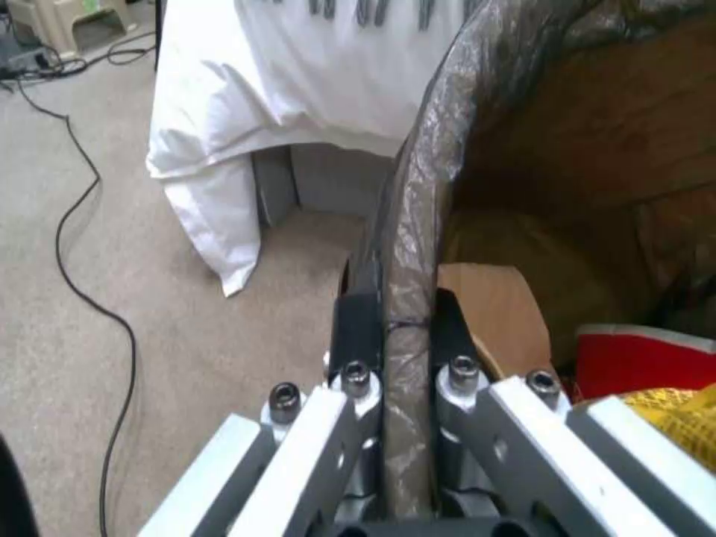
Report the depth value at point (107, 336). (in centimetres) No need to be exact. Roughly 70 centimetres from the viewpoint.
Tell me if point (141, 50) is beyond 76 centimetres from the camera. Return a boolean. True
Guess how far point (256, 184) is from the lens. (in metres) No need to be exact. Its depth is about 0.77 metres.
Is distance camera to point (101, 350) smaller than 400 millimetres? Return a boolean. False
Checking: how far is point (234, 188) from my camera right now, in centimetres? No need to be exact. Close to 71 centimetres.
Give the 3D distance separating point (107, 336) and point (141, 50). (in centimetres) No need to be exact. Best guess: 118 centimetres.
